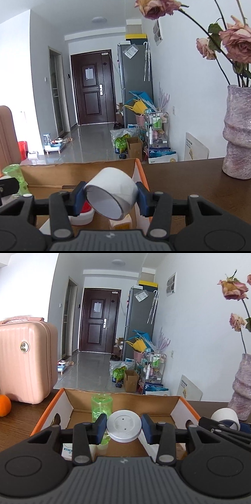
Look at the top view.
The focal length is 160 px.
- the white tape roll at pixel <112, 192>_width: 0.04m
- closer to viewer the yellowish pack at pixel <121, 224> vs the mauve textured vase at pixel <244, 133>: The yellowish pack
